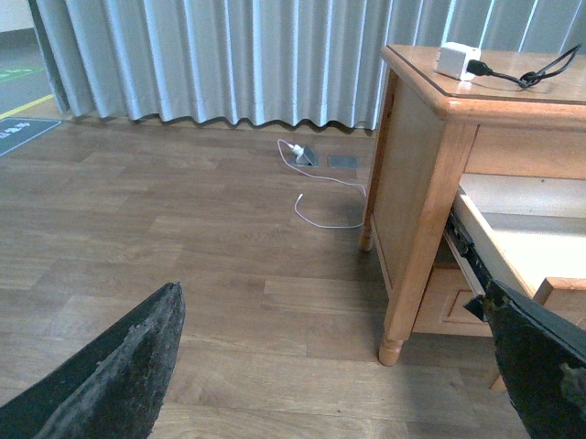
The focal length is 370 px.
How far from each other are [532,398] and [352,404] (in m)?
0.62

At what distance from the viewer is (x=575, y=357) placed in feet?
0.23

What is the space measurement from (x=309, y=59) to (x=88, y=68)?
3.272ft

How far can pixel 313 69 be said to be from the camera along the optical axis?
1641 mm

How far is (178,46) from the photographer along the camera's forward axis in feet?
5.25

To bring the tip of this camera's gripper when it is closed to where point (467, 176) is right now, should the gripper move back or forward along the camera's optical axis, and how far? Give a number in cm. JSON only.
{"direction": "forward", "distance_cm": 35.1}

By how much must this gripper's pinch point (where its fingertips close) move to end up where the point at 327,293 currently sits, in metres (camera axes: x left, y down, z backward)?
(-0.073, 0.140, -0.763)

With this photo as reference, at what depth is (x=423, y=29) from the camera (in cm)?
148.6

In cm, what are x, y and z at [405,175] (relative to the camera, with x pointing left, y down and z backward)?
(-18.2, -8.0, -58.9)

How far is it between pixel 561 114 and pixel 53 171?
4.981 feet

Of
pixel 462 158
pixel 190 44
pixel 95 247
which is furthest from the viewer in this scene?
pixel 190 44

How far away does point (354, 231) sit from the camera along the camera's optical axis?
1080mm

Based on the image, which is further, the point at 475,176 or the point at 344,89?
the point at 344,89

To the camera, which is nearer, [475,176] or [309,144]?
[475,176]

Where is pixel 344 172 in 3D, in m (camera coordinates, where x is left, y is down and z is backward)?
(-0.201, -0.203, -1.413)

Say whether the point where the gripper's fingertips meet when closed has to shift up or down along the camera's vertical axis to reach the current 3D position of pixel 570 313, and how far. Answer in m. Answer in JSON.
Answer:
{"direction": "down", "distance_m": 0.051}

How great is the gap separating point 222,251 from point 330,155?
75.1cm

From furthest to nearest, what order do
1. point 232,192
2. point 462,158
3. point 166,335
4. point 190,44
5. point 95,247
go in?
point 190,44 > point 232,192 > point 95,247 > point 462,158 > point 166,335

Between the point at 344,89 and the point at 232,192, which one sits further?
the point at 344,89

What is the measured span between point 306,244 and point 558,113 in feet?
2.30

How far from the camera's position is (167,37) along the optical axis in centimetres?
157.8

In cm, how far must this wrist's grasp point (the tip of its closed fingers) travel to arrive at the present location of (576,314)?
30.0

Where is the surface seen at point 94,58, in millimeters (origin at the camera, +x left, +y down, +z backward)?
(895, -755, -1636)

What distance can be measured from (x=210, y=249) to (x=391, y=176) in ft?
1.73

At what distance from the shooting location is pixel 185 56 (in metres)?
1.61

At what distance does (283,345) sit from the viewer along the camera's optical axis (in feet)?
2.41

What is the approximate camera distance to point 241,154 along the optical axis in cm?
152.4
